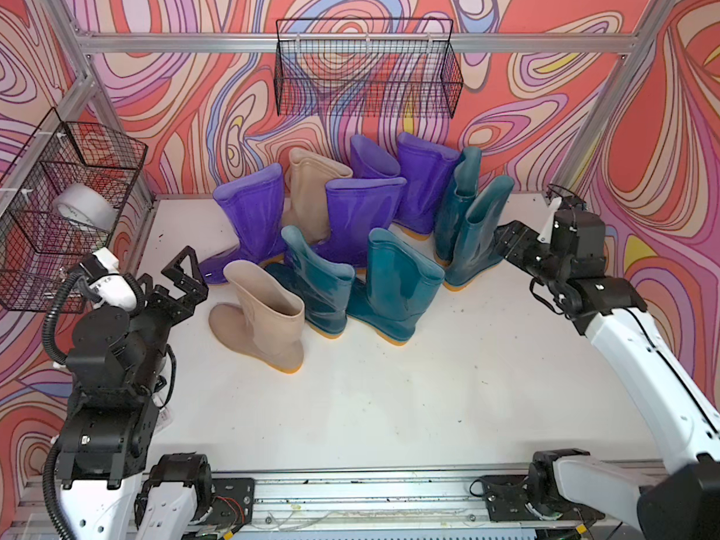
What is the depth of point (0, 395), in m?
0.720
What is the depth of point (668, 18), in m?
0.854
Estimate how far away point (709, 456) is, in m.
0.402
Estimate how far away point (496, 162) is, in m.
1.190
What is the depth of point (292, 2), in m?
0.877
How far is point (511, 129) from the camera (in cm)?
111.6
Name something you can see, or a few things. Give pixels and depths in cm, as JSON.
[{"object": "back thin purple rain boot", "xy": [369, 158], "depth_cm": 98.2}]
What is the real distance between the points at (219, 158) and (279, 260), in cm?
34.6
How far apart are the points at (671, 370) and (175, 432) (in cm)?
79.8
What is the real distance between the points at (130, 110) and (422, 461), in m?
1.012
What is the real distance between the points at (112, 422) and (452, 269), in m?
0.740
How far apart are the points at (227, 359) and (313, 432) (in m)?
0.238
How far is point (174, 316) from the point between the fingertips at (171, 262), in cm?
10.2
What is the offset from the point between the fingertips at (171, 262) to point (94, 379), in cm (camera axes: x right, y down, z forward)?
-0.1, 10.7, -20.4
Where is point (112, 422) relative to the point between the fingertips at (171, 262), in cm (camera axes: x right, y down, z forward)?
1.2, 15.4, -19.6
